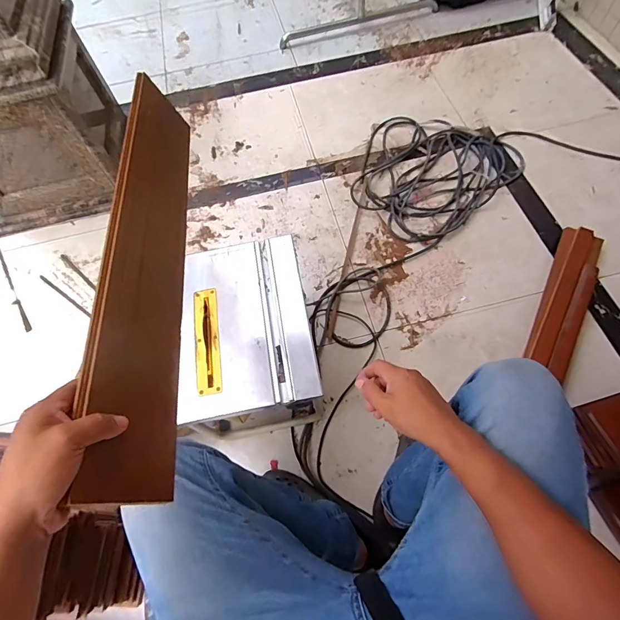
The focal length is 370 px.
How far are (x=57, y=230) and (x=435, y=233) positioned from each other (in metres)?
1.275

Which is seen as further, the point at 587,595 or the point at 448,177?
the point at 448,177

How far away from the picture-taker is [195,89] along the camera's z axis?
1.546 meters

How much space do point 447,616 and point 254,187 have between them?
4.048 ft

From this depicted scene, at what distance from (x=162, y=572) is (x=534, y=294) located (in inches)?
41.55

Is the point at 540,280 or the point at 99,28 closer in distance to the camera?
the point at 540,280

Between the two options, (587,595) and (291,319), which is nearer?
(587,595)

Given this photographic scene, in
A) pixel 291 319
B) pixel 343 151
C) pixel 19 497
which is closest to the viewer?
pixel 19 497

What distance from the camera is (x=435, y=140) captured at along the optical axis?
4.238ft

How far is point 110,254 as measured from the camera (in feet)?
1.460

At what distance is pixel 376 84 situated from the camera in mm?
1487

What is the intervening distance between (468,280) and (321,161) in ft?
2.223

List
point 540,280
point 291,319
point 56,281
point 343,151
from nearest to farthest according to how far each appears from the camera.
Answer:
point 291,319 → point 540,280 → point 56,281 → point 343,151

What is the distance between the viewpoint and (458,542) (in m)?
0.426

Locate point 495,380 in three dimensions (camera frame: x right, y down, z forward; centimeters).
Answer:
(24.0, 9.1, 47.6)

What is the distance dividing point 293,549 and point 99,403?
1.072 ft

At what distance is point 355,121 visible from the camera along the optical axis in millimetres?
1406

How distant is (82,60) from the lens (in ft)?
3.909

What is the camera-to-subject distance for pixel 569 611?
0.334 m

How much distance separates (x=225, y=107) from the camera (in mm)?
1480

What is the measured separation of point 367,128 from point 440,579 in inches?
54.66

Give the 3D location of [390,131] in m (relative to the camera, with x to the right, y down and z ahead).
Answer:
(0.299, -0.665, 1.368)

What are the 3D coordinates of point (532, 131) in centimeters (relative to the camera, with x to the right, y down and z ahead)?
(83.1, -66.9, 137.5)
